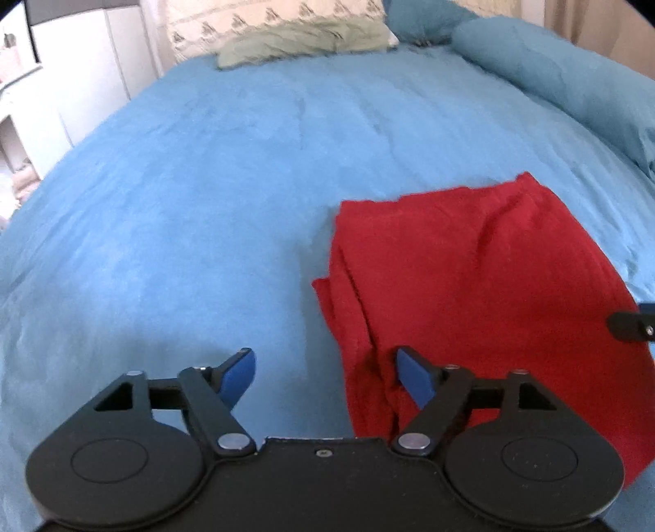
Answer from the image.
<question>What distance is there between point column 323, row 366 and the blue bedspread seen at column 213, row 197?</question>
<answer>approximately 0.210m</answer>
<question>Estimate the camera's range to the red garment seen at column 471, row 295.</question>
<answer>approximately 0.169m</answer>
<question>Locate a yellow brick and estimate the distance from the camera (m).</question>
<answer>no yellow brick in this image</answer>
